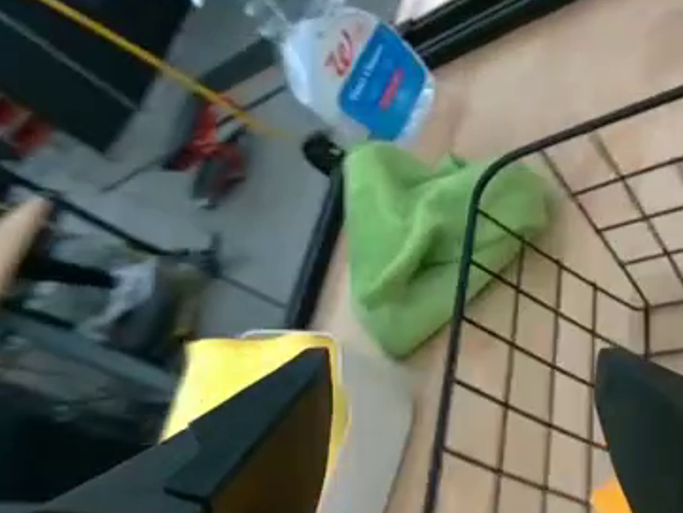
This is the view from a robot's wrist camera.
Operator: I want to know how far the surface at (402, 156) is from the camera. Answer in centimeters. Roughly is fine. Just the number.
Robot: 50
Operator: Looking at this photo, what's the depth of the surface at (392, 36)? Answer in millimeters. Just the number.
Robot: 577
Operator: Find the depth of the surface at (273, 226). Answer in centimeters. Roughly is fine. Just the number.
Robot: 285
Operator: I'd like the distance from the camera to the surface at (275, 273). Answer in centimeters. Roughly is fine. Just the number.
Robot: 262
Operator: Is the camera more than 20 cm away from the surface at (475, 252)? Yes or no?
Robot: Yes.
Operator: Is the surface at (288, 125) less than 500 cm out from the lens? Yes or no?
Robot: Yes.
